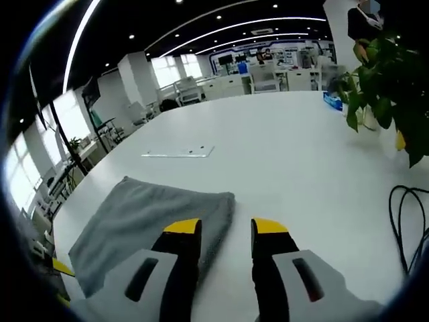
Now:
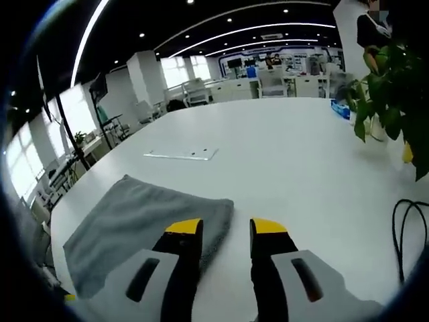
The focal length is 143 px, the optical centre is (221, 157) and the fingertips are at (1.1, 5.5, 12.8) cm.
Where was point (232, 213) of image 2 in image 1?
[234, 206]
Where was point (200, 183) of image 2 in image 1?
[201, 179]
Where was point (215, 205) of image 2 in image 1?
[217, 200]
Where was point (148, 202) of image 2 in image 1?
[151, 202]
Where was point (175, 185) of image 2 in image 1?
[176, 183]
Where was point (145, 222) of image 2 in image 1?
[148, 222]
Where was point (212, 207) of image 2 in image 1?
[214, 202]
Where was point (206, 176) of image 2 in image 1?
[206, 172]
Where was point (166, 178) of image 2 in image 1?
[167, 176]
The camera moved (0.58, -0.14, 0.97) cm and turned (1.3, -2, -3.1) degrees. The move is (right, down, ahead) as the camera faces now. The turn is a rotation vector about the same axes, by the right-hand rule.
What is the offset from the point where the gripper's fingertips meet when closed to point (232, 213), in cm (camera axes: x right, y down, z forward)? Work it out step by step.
In image 1: (234, 206)
Lens distortion: small
Corrected for the turn = (234, 206) rotated by (-1.3, 2, 3.1) degrees = (236, 211)
Shift in x = 236 - 232 = 4 px, too small to triangulate
Estimated depth: about 20.3 cm
Right of the camera: about 1.6 cm
Down from the camera: about 8.4 cm
Offset = (right, down, depth) - fingertips = (1.6, 8.4, 20.3) - (1.1, 5.5, 12.8) = (0.5, 2.9, 7.5) cm
Between the fingers? no
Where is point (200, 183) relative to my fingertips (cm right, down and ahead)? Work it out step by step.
In image 1: (201, 179)
Lens distortion: small
Corrected for the turn = (201, 179) rotated by (-1.3, 2, 3.1) degrees = (205, 181)
Shift in x = 205 - 200 = 5 px, too small to triangulate
Estimated depth: about 27.6 cm
Right of the camera: about -4.2 cm
Down from the camera: about 5.2 cm
Offset = (right, down, depth) - fingertips = (-4.2, 5.2, 27.6) - (1.1, 5.5, 12.8) = (-5.3, -0.3, 14.8) cm
Between the fingers? no
